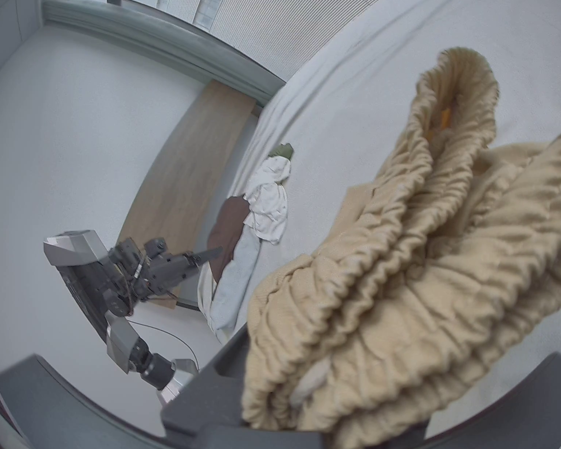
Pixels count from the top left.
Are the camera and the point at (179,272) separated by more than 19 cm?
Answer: Yes.
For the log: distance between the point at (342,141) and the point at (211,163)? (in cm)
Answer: Approx. 93.4 cm.
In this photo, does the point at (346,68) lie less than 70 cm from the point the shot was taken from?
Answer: Yes.
